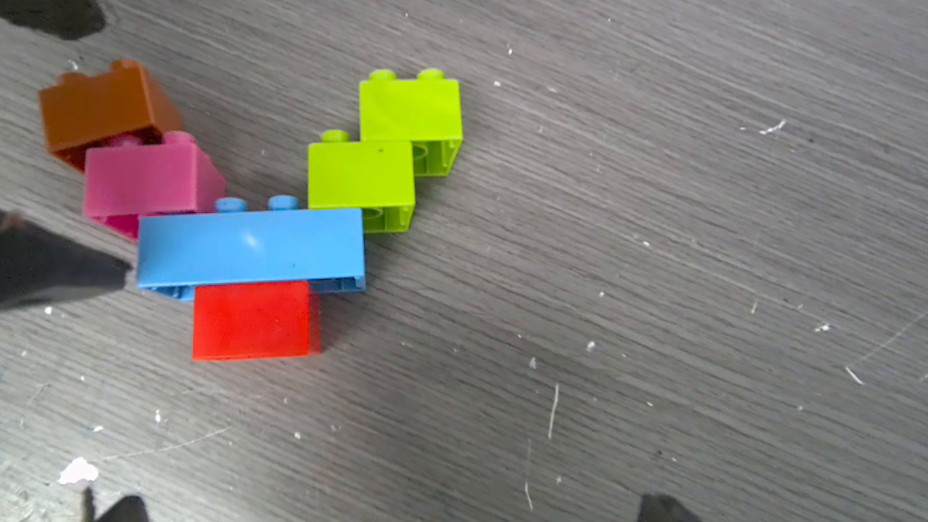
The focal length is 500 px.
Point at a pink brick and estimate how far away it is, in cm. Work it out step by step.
Pixel: (162, 179)
Edges: (132, 137), (160, 214)
Span in pixels = √((160 − 132)² + (214 − 137)²) = 82 px
True span ≈ 2.4 cm
Depth = focal length × true span / span in pixels = 500 × 2.4 / 82 = 14.6 cm
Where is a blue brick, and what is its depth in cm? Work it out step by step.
Pixel: (281, 243)
Edges: (138, 253), (364, 241)
Span in pixels = √((364 − 138)² + (253 − 241)²) = 226 px
True span ≈ 6.2 cm
Depth = focal length × true span / span in pixels = 500 × 6.2 / 226 = 13.7 cm
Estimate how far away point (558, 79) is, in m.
0.190
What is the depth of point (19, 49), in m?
0.184
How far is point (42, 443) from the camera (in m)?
0.156
